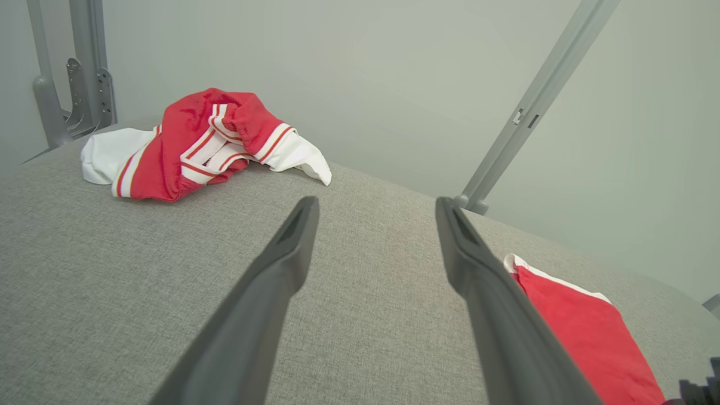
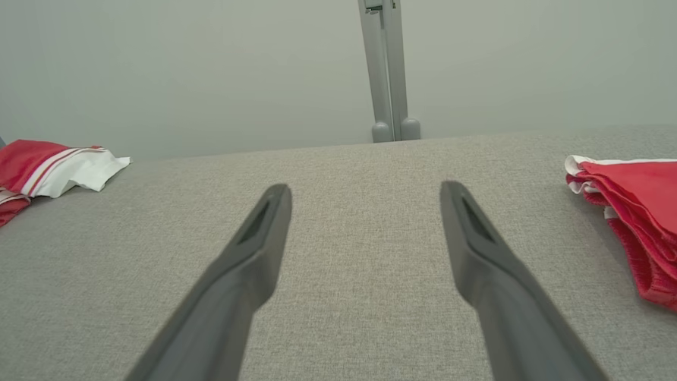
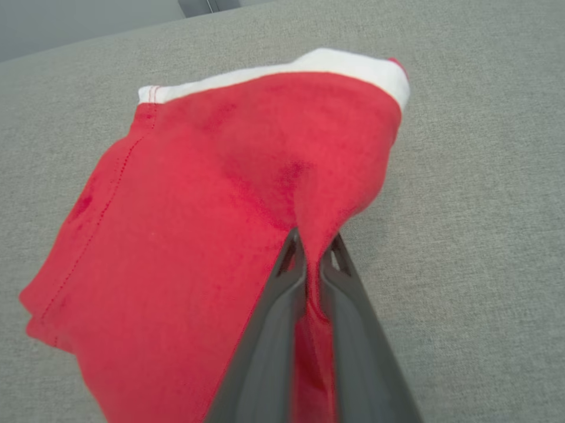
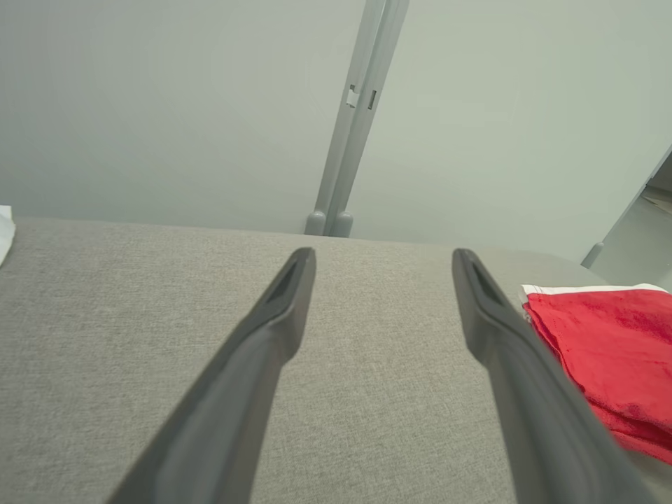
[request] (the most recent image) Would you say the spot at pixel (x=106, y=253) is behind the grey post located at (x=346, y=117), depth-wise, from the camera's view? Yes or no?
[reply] No.
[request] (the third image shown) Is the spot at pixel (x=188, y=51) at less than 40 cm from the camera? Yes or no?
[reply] Yes.
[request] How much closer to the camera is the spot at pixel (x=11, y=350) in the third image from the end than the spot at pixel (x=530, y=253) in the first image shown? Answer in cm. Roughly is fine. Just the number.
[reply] 11
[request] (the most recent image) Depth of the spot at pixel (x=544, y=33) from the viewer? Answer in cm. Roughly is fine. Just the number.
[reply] 59
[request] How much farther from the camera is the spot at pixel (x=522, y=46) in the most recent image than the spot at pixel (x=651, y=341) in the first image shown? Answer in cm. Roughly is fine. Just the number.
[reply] 24
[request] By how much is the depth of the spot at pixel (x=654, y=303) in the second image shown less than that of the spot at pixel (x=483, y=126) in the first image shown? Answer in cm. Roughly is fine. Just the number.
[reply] 40
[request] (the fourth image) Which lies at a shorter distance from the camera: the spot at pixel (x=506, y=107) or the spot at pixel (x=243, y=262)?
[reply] spot at pixel (x=243, y=262)
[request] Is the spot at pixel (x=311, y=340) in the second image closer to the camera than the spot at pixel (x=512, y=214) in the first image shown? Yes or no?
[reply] Yes.
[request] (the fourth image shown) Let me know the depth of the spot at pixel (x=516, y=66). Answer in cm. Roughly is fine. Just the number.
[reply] 62
